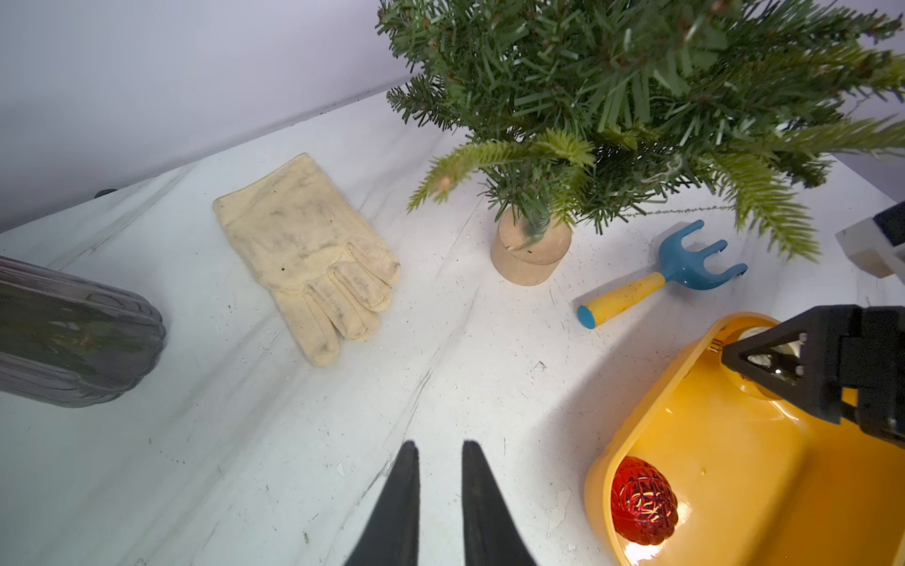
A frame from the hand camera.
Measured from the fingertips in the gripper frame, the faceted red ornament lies 6.1in to the right, 6.6in down and 3.4in forward.
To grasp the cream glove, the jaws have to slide left.
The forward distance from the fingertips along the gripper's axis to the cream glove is 10.9in.
